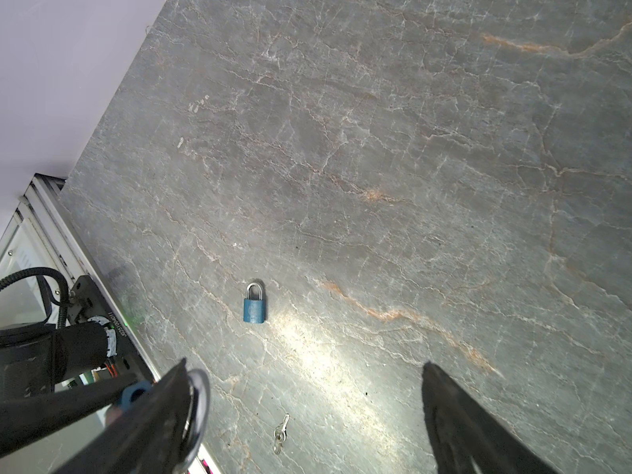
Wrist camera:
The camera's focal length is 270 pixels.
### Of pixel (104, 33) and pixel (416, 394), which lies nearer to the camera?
pixel (416, 394)

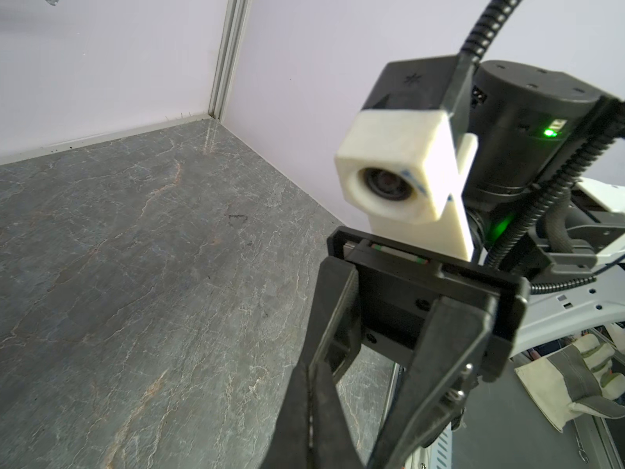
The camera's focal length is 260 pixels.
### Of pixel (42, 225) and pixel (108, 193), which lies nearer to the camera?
pixel (42, 225)

